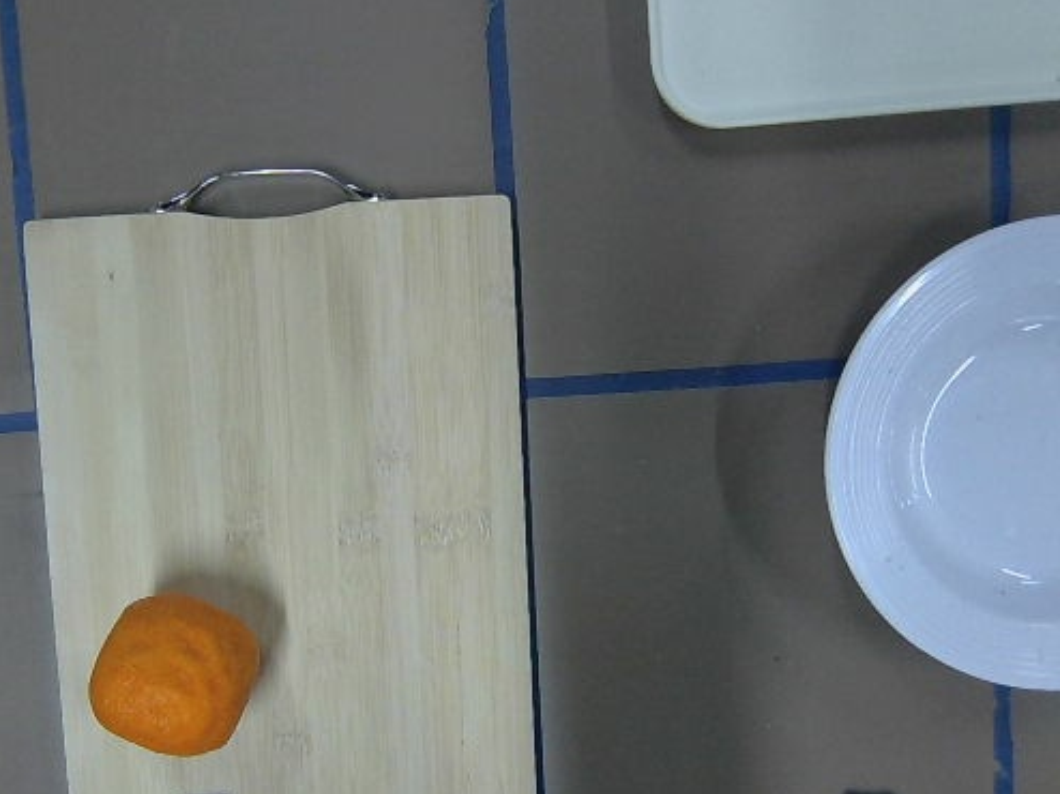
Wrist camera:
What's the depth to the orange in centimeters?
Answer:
43.7
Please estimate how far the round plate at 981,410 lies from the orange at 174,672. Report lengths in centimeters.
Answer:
40.5
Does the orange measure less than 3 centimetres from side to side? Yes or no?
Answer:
no
